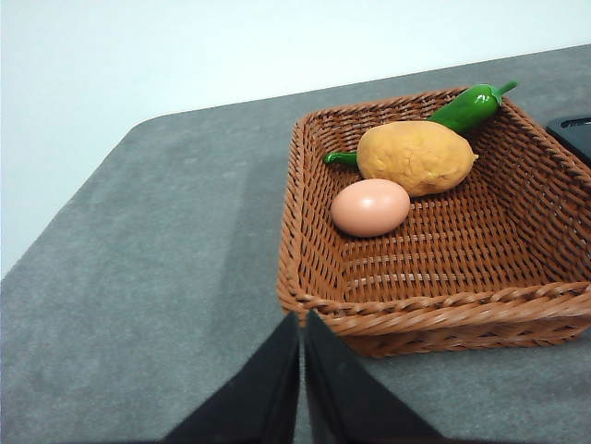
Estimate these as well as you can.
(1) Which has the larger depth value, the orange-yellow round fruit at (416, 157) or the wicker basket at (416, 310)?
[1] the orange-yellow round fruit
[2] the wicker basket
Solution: [1]
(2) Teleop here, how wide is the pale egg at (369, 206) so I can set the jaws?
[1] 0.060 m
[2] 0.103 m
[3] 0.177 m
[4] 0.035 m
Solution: [1]
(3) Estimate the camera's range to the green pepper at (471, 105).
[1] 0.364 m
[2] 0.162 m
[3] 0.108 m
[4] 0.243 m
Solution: [1]
